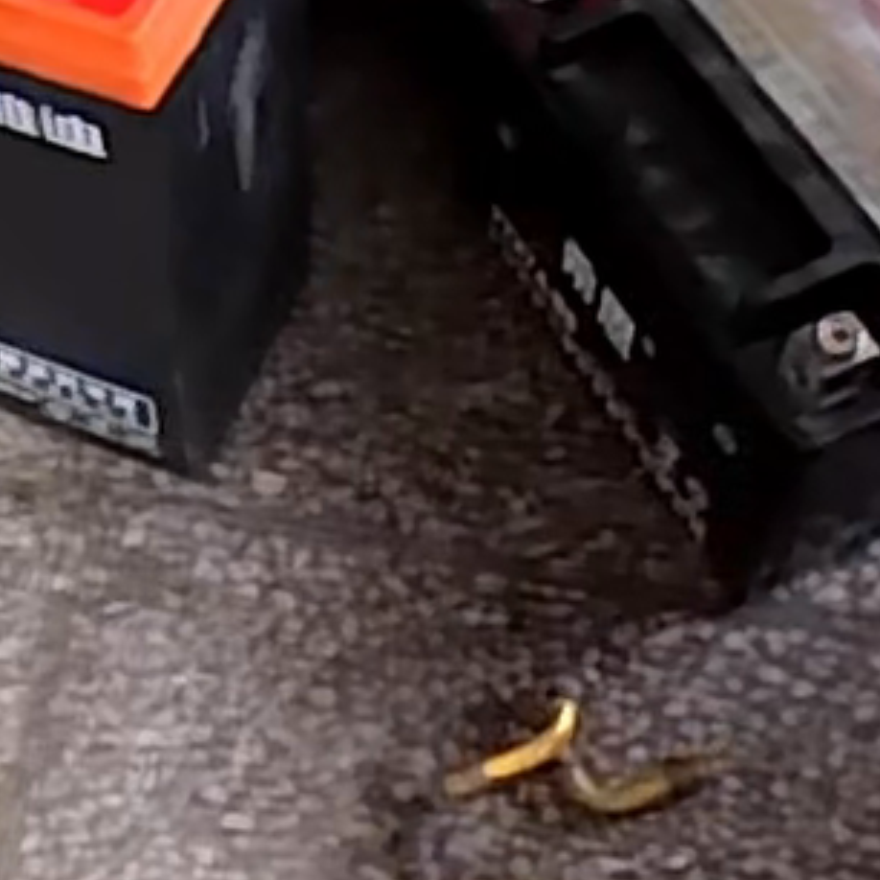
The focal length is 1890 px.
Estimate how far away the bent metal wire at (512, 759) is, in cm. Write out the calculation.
Opposite edges: (448, 798), (580, 713)
Physical span ≈ 3.8 cm
Apparent span = sqrt((580 - 448)^2 + (798 - 713)^2) = 157 px
Depth = focal length * physical span / apparent span = 1890 * 3.8 / 157 = 45.7 cm
